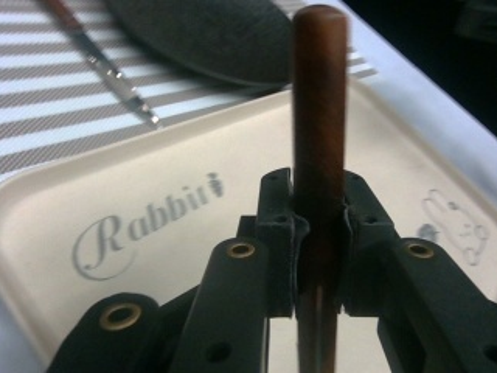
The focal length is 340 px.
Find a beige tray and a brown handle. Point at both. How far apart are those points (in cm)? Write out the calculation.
Beige tray: pixel (104, 224), depth ≈ 18.1 cm
Brown handle: pixel (320, 20), depth ≈ 6.9 cm
Offset in the image plane ≈ 11.6 cm
Depth offset = 18.1 - 6.9 = 11.2 cm
Total distance = sqrt(offset in the image plane^2 + depth offset^2) = sqrt(11.6^2 + 11.2^2) = 16.1 cm
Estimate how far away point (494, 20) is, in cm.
26.8
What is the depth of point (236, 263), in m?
0.068
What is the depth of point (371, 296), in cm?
8.0
